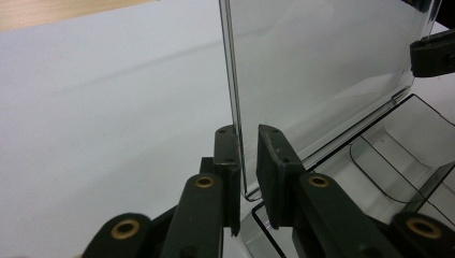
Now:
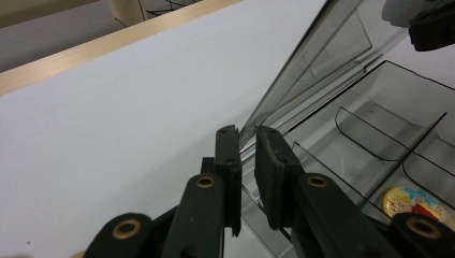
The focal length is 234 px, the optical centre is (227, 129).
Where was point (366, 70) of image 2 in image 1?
[395, 102]
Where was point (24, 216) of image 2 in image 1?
out of view
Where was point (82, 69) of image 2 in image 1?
[63, 26]
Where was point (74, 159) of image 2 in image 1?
[47, 147]
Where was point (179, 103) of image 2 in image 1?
[181, 95]
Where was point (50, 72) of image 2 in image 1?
[20, 20]
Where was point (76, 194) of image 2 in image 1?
[47, 194]
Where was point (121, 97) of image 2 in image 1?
[112, 74]
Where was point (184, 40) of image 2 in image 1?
[191, 14]
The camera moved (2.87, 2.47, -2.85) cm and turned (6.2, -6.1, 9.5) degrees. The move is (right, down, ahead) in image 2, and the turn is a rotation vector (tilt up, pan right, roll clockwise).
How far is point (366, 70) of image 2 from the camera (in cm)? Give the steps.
In image 1: (395, 102)
Lens distortion: small
With the camera's turn undone = (395, 102) rotated by (-6.2, 6.1, -9.5) degrees = (428, 95)
Disparity in x = 428 - 366 = 62 px
Pixels from centre = 428 - 227 = 201 px
Depth = (focal length * move right - pixels from centre * move ahead) / disparity = (234 * 2.87 - 201 * (-2.85)) / 62 = (671.58 - (-572.85)) / 62 = 1244.43 / 62 = 20.1 cm
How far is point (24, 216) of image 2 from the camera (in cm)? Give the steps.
In image 1: out of view, so can't triangulate
Depth by eye ≈ 17.0 cm
